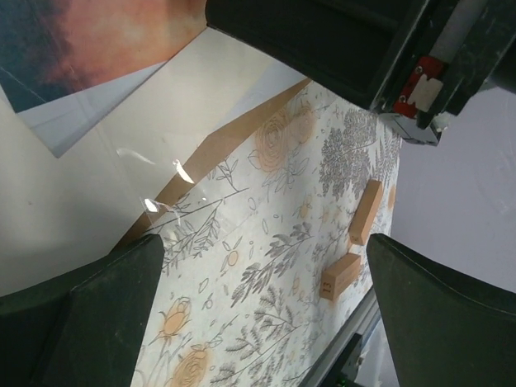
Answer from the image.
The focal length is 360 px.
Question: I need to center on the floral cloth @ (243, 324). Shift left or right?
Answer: left

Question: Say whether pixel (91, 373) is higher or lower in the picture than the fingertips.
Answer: lower

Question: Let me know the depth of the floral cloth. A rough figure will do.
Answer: around 23 cm

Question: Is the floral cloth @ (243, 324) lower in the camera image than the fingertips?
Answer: yes

